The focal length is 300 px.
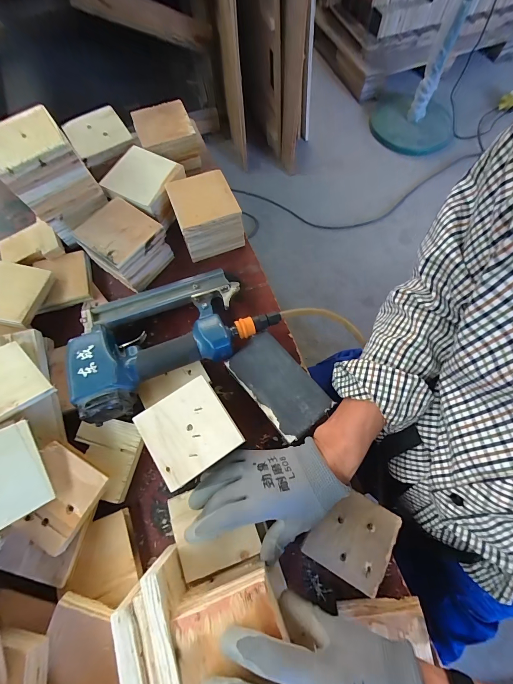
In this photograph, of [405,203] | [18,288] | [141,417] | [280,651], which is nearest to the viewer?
[280,651]

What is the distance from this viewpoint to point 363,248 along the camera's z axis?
50.14 inches

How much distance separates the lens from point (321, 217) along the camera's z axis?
1.617 meters

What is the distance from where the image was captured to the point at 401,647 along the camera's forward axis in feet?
0.854

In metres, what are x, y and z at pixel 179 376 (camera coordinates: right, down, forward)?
(-0.103, 0.047, 0.400)

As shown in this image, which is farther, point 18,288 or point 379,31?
point 379,31

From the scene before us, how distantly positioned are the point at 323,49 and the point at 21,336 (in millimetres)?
1843

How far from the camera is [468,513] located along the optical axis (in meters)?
0.277

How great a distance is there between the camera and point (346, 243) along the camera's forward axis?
127.5 cm

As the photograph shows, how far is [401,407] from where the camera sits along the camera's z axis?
32.2 cm

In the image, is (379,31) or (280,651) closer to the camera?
(280,651)

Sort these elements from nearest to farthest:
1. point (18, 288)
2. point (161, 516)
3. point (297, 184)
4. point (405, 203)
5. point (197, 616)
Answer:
point (197, 616) < point (161, 516) < point (18, 288) < point (405, 203) < point (297, 184)

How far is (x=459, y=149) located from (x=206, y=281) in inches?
70.06

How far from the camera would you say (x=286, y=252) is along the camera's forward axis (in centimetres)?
127.3

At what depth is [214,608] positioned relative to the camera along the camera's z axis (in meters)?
0.267

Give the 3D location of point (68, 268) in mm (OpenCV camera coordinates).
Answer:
(-286, -111, 449)

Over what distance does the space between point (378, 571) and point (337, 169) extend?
5.280ft

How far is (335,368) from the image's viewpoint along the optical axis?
385 millimetres

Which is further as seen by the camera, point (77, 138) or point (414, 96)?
point (414, 96)

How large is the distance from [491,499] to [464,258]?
0.215 meters

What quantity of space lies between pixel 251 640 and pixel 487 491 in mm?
234

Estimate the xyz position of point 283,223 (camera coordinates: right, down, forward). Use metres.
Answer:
(0.116, -0.520, 1.301)

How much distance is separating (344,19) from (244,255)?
5.600 feet
